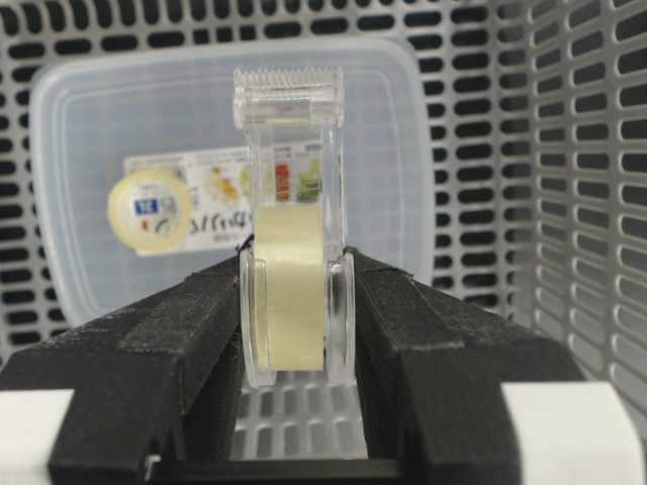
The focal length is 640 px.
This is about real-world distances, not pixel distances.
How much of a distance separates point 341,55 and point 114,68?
0.12 metres

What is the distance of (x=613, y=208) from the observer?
0.33m

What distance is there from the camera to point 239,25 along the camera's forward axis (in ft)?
1.28

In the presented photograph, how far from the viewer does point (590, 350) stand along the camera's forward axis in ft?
1.21

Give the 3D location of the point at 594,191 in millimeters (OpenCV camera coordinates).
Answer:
(158, -26, 359)

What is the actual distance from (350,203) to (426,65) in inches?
4.94

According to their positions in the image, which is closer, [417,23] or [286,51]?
[286,51]

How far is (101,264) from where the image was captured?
0.36 m

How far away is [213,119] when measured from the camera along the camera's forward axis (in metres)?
0.34

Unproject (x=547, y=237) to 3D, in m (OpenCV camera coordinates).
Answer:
(0.148, 0.000, 0.403)

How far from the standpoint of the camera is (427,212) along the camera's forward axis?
0.35 meters

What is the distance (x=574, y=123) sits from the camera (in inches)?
14.18

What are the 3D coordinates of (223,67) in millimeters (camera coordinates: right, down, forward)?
(-47, -91, 341)

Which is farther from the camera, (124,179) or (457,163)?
(457,163)

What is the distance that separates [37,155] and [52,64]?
4.9 cm

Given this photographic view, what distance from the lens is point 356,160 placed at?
1.146 feet

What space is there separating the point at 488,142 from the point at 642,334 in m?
0.15

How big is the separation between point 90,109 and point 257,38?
0.11 m

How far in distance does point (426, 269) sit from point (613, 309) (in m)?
0.10

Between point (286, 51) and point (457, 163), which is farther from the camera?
point (457, 163)

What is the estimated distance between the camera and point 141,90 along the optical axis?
0.34 meters
